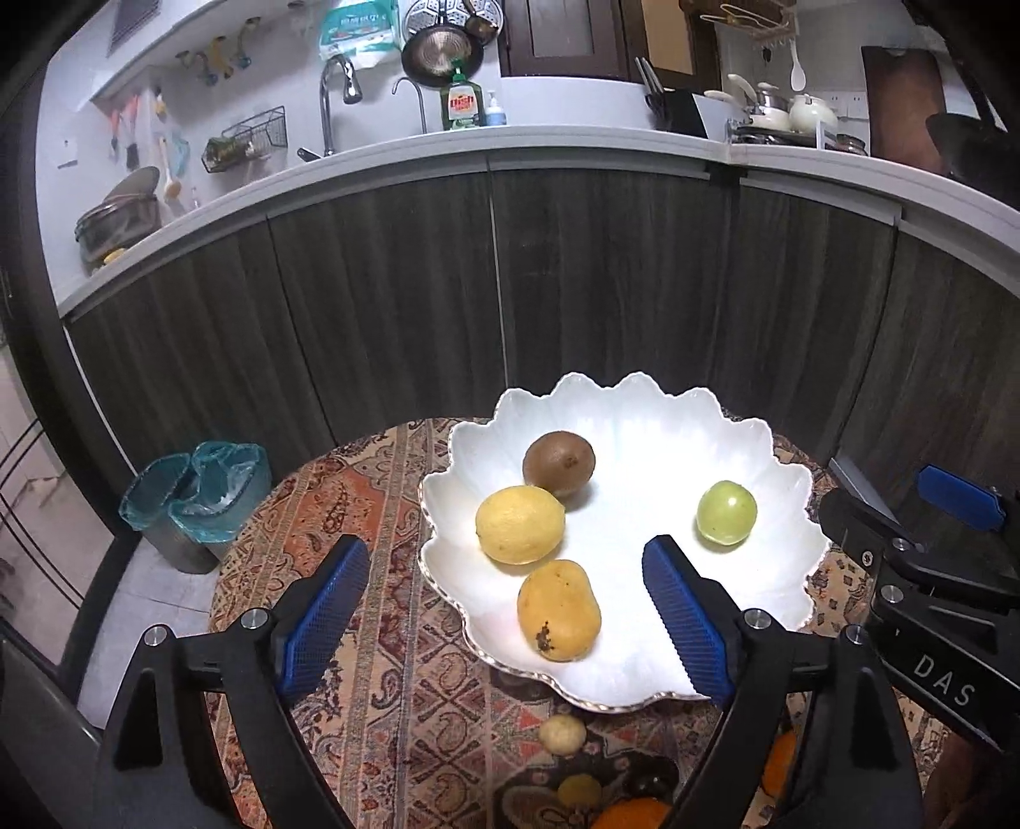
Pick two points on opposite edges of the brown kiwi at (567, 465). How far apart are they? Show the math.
Physical span ≈ 5.3 cm
Edges: (528, 448), (591, 476)
Span in pixels = √((591 − 528)² + (476 − 448)²) = 69 px
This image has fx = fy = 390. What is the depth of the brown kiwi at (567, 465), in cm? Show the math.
Distance from the camera = focal length × physical span ÷ span in pixels = 390 × 5.3 ÷ 69 = 30.0 cm
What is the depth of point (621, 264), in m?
0.641
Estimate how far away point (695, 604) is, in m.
0.076
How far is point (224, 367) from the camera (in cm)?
70.4
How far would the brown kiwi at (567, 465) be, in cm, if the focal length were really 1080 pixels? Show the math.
Distance from the camera = focal length × physical span ÷ span in pixels = 1080 × 5.3 ÷ 69 = 83.0 cm
